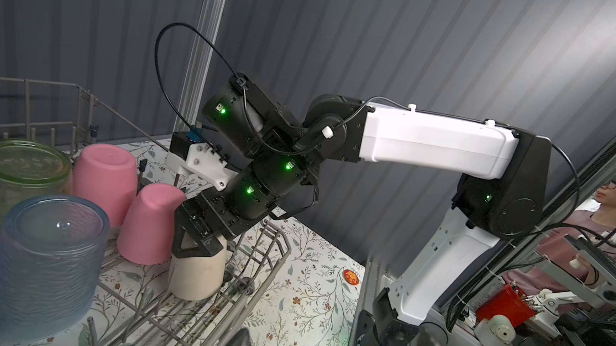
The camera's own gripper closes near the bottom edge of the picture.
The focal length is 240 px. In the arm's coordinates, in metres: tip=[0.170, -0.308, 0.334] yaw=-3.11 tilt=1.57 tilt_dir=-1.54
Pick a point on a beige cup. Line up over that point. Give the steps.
Beige cup: at (198, 272)
Spot straight below the gripper: below the picture
Offset right in the picture ≈ -0.100 m
Offset up in the picture ≈ 0.202 m
Picture right, in the arm's axes = (cos(yaw), sin(yaw)) = (cos(-3.11), sin(-3.11)) = (-1.000, -0.032)
Picture up, in the arm's axes = (-sin(yaw), cos(yaw)) = (0.032, -1.000)
Move = offset right * picture right + offset up * picture up = -0.100 * (-1.000, -0.032) + 0.202 * (0.032, -1.000) = (0.106, -0.199) m
Goal = tip + move = (0.170, -0.308) + (0.106, -0.199) = (0.276, -0.507) m
Length of the move = sqrt(0.106^2 + (-0.199)^2) = 0.225 m
Lined up to begin with (within 0.02 m)? 0.225 >= 0.02, so no
